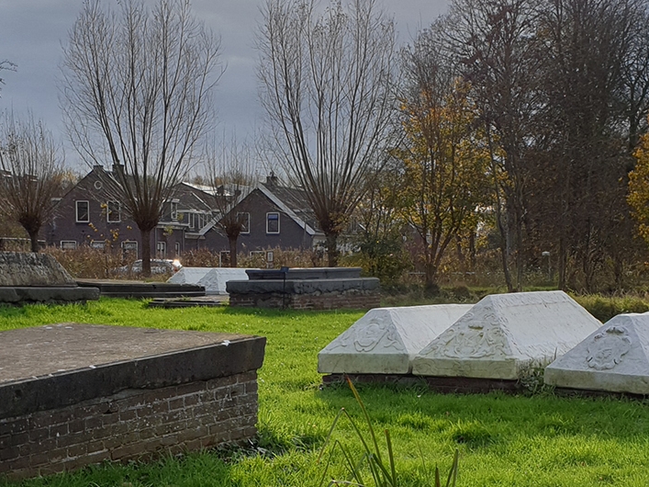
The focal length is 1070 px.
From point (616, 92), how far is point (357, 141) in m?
8.84

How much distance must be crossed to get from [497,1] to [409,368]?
2250 centimetres

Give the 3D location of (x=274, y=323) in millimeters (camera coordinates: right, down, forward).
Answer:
(-793, 1242, 16338)

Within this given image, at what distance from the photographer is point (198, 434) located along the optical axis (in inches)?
270

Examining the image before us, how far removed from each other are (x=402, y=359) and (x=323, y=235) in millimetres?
20217

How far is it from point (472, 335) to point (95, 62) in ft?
77.1

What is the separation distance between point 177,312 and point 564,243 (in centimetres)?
1143

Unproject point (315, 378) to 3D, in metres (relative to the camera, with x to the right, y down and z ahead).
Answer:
(-0.10, 1.32, 10.39)

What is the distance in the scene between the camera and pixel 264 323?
16.3m

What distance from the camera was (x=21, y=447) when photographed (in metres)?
5.69

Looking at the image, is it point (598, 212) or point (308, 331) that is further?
point (598, 212)

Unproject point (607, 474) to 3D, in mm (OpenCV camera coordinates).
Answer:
(1632, 1345, 6268)

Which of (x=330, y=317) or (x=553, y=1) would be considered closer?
(x=330, y=317)

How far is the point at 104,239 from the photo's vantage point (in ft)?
186

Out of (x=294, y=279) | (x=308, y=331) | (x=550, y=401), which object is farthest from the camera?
(x=294, y=279)

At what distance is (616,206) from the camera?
87.6 feet

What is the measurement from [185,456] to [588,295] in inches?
532

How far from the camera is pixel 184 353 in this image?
6686mm

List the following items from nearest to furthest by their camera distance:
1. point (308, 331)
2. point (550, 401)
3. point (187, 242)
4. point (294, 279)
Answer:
point (550, 401) → point (308, 331) → point (294, 279) → point (187, 242)

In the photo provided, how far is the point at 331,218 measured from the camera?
94.3 feet

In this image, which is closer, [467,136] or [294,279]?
[294,279]

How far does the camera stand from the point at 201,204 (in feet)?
226

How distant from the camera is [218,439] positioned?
22.9ft
